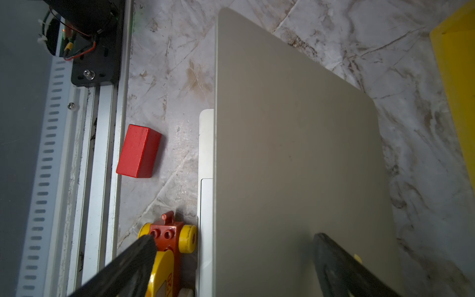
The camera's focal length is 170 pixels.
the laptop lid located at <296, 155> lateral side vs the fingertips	Right.
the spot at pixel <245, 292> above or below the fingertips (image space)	Below.
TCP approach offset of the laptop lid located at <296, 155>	3 cm.
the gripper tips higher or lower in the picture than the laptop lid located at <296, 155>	Lower.
